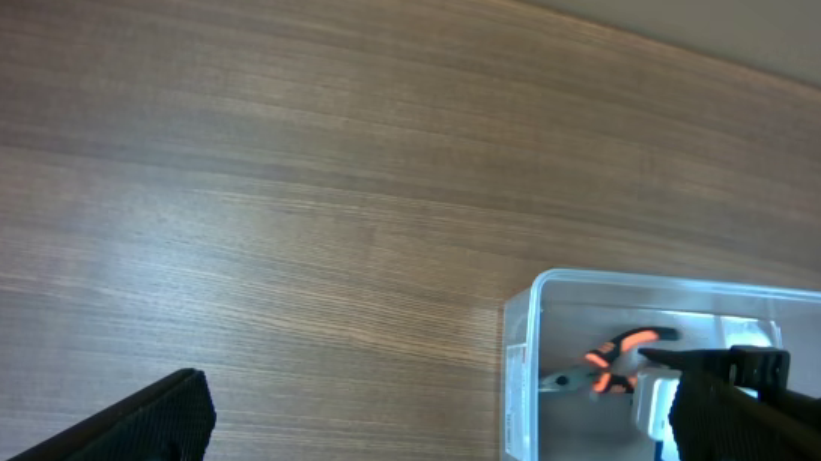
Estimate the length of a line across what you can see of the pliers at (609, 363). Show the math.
Real size ≈ 4.5 cm
Endpoints: (600, 346), (626, 392)
Size in pixels = √((626 − 600)² + (392 − 346)²) = 53 px
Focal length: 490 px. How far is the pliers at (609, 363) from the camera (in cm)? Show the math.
Distance = focal length × real size / size in pixels = 490 × 4.5 / 53 = 41.6 cm
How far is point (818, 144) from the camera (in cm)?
55.5
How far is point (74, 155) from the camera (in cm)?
39.4
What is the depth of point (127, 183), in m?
0.397
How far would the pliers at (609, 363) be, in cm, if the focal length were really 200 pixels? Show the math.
Distance = focal length × real size / size in pixels = 200 × 4.5 / 53 = 17.0 cm
